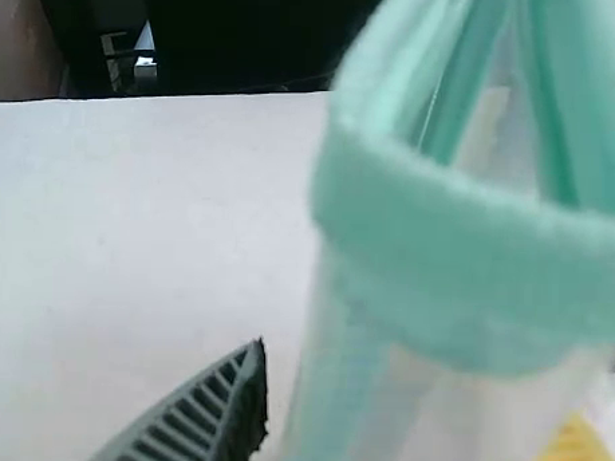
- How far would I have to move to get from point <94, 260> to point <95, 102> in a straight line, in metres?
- roughly 0.171 m
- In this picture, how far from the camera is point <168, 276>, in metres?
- roughly 0.328 m
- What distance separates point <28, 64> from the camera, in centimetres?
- roughly 118.2 cm
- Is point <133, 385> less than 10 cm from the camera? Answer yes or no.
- no
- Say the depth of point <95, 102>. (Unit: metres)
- roughly 0.458 m
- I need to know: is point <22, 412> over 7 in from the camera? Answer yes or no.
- yes
